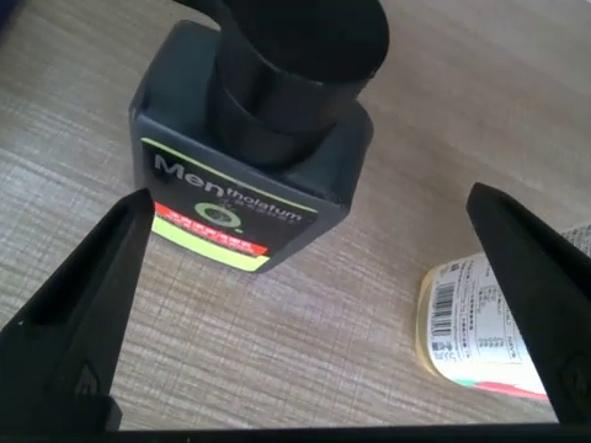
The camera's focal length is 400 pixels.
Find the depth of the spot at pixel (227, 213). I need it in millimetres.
Approximately 122 mm.

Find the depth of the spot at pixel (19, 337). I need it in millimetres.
Approximately 67 mm.

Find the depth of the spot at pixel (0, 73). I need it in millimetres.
Approximately 173 mm.

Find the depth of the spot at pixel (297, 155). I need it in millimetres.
Approximately 94 mm.

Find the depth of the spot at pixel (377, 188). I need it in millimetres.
Approximately 220 mm.

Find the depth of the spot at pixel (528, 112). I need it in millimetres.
Approximately 279 mm.

